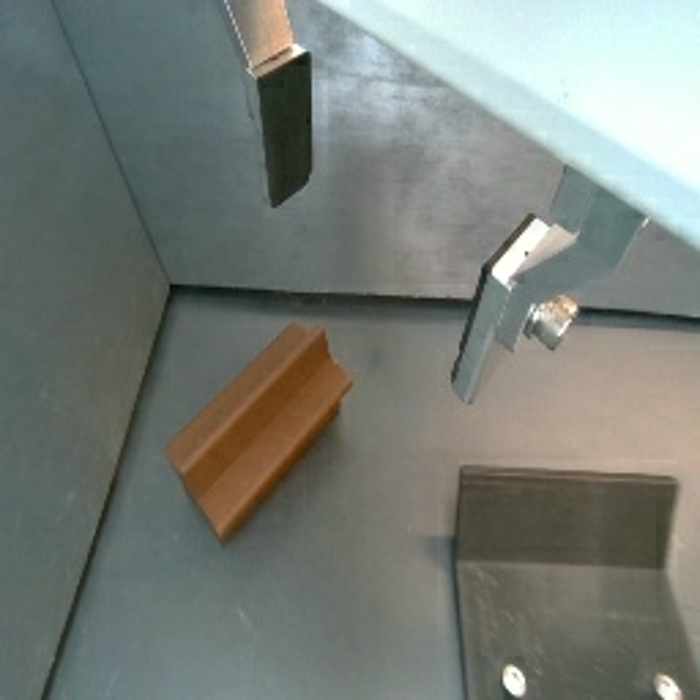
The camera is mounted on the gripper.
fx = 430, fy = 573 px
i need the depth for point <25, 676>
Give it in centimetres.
20.2 cm

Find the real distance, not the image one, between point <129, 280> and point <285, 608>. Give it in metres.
0.199 m

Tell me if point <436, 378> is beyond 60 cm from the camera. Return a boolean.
False

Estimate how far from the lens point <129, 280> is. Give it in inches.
11.9 in

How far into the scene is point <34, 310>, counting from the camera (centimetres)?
24.5 cm

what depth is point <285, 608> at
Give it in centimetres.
23.3 cm

